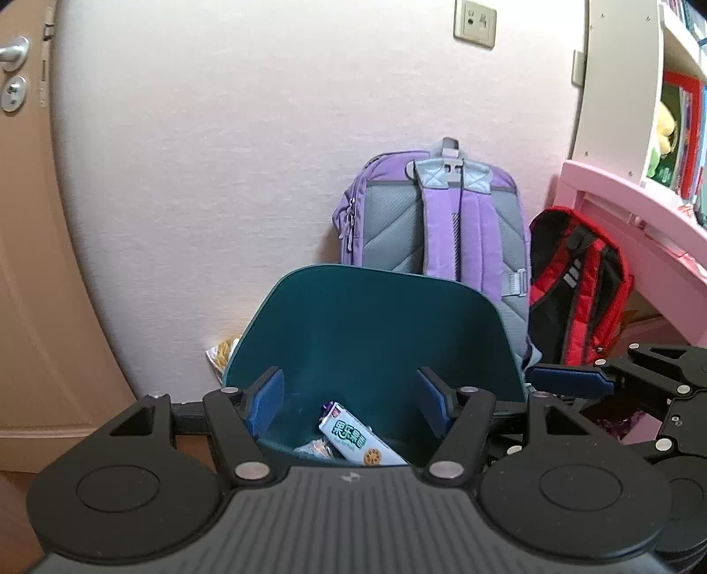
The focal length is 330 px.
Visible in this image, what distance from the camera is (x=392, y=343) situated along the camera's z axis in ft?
1.32

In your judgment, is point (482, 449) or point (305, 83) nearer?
point (482, 449)

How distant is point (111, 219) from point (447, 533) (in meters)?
0.67

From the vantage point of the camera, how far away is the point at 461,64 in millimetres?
452

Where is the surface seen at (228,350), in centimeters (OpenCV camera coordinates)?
(-25.2, 11.6, 65.3)

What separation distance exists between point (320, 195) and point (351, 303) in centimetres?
25.9

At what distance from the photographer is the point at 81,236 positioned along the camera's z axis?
48.7cm

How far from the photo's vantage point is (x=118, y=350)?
65.2 cm

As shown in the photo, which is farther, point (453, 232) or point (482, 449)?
point (453, 232)

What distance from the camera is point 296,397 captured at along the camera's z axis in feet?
1.34

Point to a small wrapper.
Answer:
(221, 353)

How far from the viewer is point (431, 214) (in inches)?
17.59

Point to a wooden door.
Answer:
[26,221]

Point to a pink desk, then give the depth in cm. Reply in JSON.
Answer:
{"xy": [627, 199], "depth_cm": 41.0}

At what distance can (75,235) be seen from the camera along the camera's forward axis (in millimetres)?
481

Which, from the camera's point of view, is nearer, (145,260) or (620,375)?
(620,375)

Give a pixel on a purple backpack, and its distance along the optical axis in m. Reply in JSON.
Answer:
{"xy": [438, 221], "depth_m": 0.453}

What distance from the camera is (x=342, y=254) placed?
0.51 metres

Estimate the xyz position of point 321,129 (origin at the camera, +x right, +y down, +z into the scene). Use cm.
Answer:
(-4.6, -26.9, 49.1)

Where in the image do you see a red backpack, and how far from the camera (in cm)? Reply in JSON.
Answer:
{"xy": [574, 287], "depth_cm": 52.2}

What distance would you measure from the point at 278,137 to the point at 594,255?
0.58 metres

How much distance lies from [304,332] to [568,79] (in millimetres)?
724

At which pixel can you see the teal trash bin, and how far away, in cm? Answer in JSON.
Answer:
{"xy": [376, 317], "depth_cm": 38.7}
